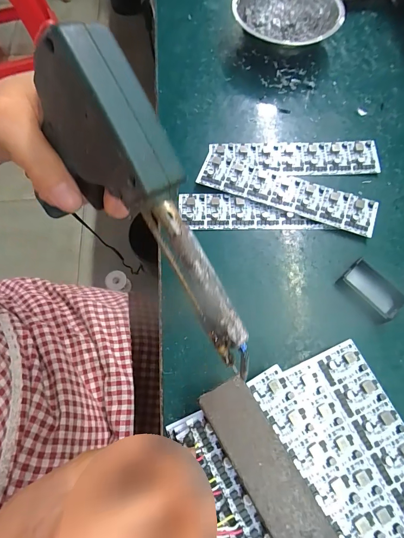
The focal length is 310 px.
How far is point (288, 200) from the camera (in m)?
0.31
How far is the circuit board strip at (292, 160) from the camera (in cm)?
32.8
